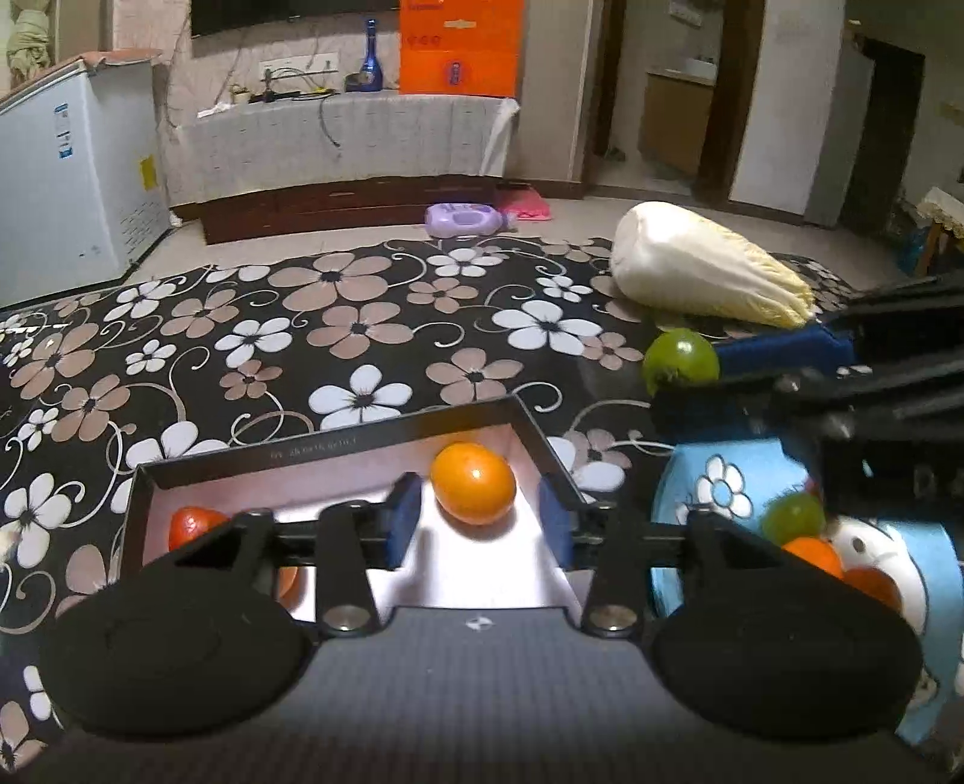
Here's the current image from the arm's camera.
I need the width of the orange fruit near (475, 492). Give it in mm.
33 mm, roughly.
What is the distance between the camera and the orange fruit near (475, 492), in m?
About 0.168 m.
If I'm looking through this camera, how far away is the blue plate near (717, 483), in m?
Around 0.202 m.
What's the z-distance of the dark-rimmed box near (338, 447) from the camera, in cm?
I'd estimate 18.1 cm.
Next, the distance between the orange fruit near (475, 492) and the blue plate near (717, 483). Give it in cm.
approx 12.8 cm
